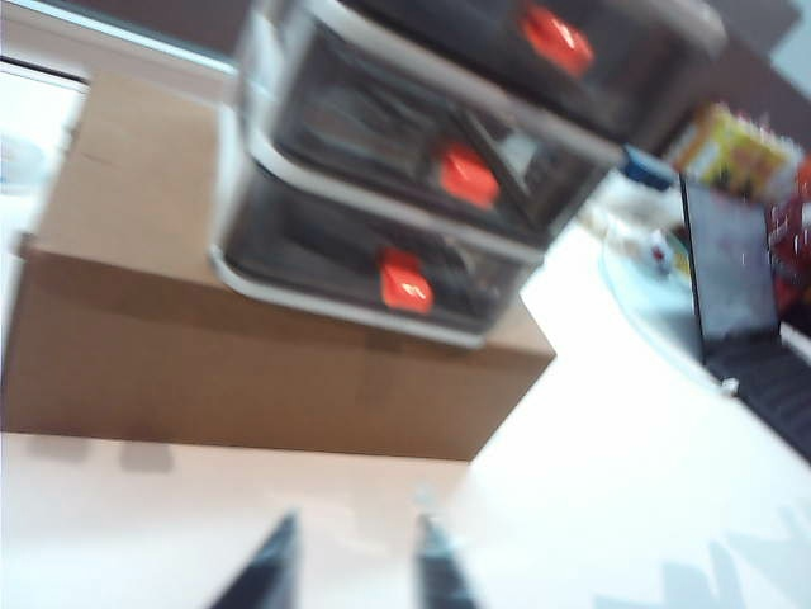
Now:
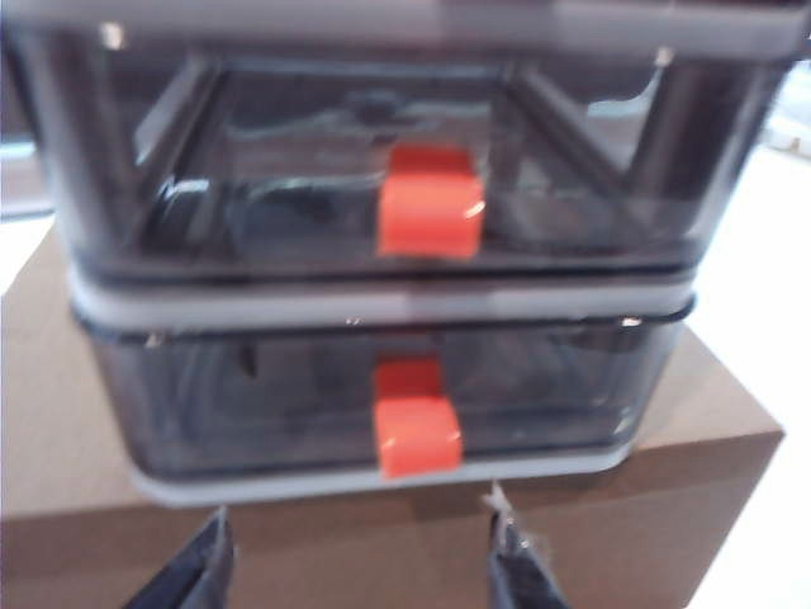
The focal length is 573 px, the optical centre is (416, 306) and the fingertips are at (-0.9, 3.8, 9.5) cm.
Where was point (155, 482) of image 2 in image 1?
[236, 276]
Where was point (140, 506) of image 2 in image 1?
[224, 288]
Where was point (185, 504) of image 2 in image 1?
[252, 296]
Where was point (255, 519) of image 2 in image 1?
[283, 318]
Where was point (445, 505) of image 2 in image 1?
[384, 343]
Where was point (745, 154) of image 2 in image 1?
[578, 208]
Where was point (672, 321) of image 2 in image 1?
[529, 272]
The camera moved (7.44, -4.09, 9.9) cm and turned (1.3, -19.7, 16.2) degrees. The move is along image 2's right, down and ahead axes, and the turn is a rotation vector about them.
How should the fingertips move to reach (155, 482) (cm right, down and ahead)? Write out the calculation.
In image 1: (236, 276)
Lens distortion: small
With the camera's turn undone = (236, 276) rotated by (-1.3, 19.7, -16.2) degrees = (437, 312)
Parallax in x = 437 - 155 = 282 px
Pixels from centre = 437 - 416 = 21 px
Depth = (focal length * move right - pixels from centre * move ahead) / parallax = (573 * 7.44 - 21 * 9.9) / 282 = (4263.12 - 207.9) / 282 = 4055.22 / 282 = 14.4 cm
Right of the camera = (x - centre x) * depth / focal length = (155 - 416) * 14.4 / 573 = -6.6 cm
Down from the camera = (y - centre y) * depth / focal length = (482 - 306) * 14.4 / 573 = 4.4 cm
Offset = (right, down, depth) - fingertips = (-6.6, 4.4, 14.4) - (-0.9, 3.8, 9.5) = (-5.7, 0.6, 4.9) cm
If I closed now, would that point be between the fingertips? no
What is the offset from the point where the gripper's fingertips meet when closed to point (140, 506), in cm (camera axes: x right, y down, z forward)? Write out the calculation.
In image 1: (224, 288)
Lens distortion: small
With the camera's turn undone = (224, 288) rotated by (-1.3, 19.7, -16.2) degrees = (429, 326)
Parallax in x = 429 - 140 = 289 px
Pixels from centre = 429 - 416 = 13 px
Depth = (focal length * move right - pixels from centre * move ahead) / parallax = (573 * 7.44 - 13 * 9.9) / 289 = (4263.12 - 128.7) / 289 = 4134.42 / 289 = 14.3 cm
Right of the camera = (x - centre x) * depth / focal length = (140 - 416) * 14.3 / 573 = -6.9 cm
Down from the camera = (y - centre y) * depth / focal length = (506 - 306) * 14.3 / 573 = 5.0 cm
Offset = (right, down, depth) - fingertips = (-6.9, 5.0, 14.3) - (-0.9, 3.8, 9.5) = (-6.0, 1.2, 4.8) cm
If I closed now, would that point be between the fingertips? no
